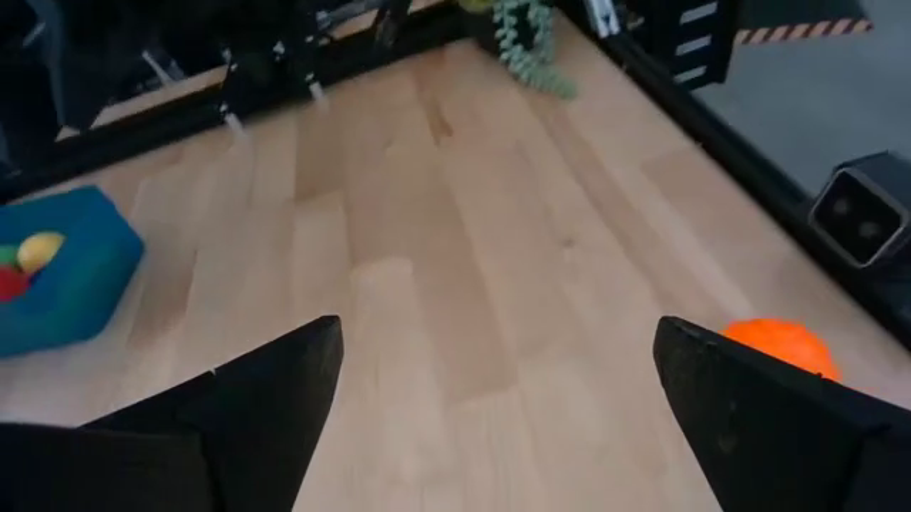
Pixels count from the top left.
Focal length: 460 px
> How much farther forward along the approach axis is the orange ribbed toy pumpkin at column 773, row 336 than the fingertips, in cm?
8.9 cm
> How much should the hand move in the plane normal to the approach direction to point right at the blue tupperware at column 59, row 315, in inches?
Left 12.4 in, then down 4.0 in
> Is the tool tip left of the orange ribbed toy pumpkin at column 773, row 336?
Yep
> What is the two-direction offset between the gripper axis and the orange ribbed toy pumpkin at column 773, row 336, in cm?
Right 13.3 cm, then down 4.9 cm
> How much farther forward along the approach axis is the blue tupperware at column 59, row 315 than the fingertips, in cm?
21.3 cm
